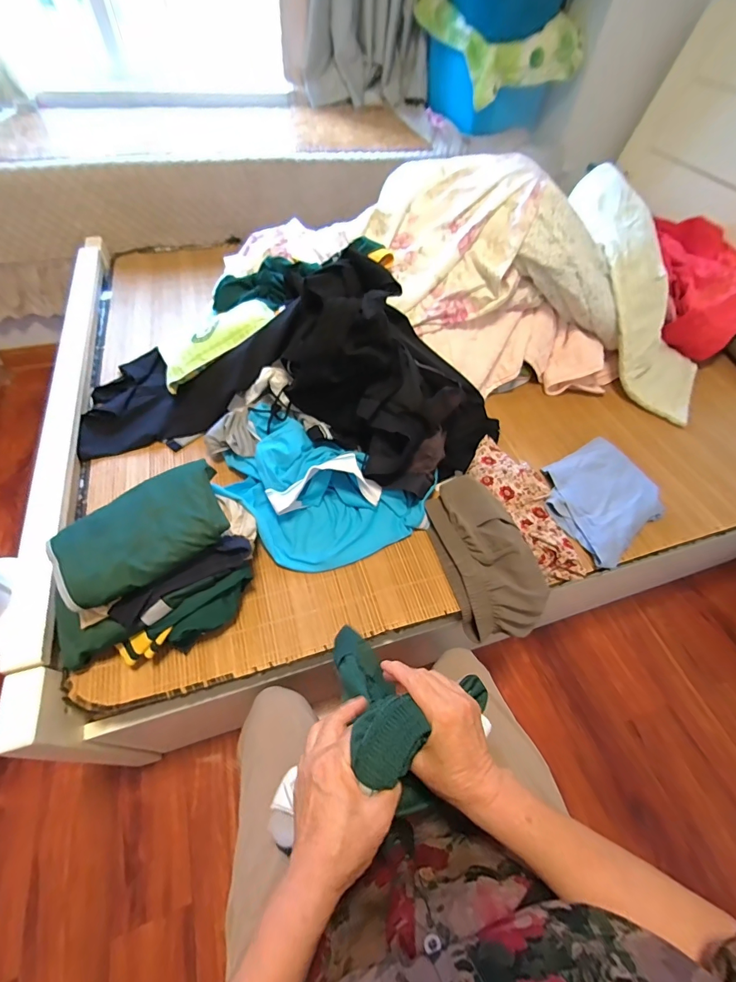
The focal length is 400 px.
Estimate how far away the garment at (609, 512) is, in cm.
87.8
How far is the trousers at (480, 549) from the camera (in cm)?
77.4
